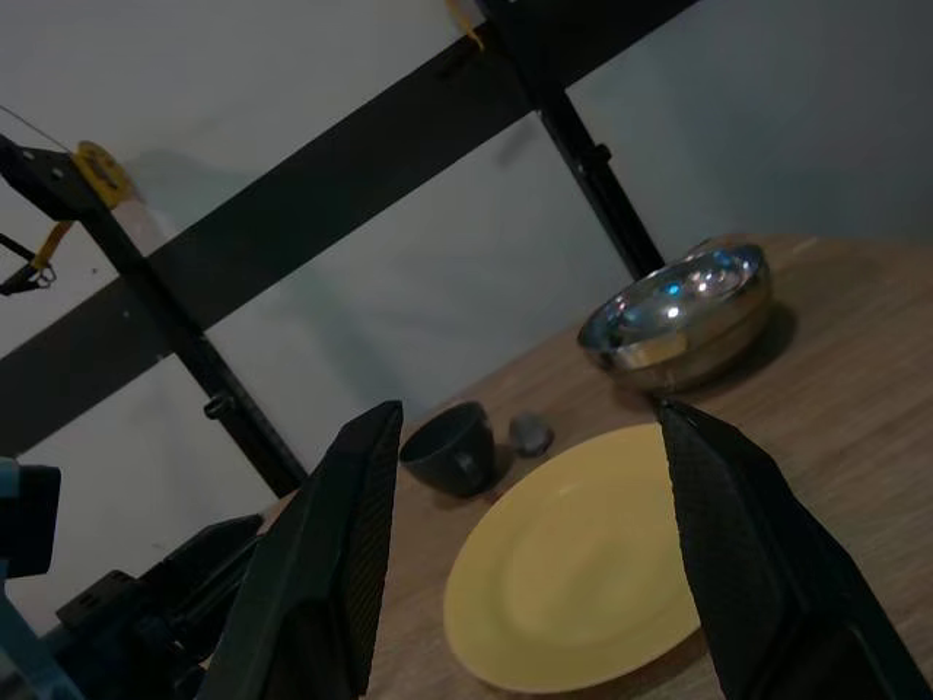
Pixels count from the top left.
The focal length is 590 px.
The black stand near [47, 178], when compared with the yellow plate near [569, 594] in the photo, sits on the left.
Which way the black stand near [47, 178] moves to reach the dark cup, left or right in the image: right.
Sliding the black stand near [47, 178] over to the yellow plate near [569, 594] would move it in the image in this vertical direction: down.
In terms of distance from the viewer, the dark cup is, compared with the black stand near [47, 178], closer.
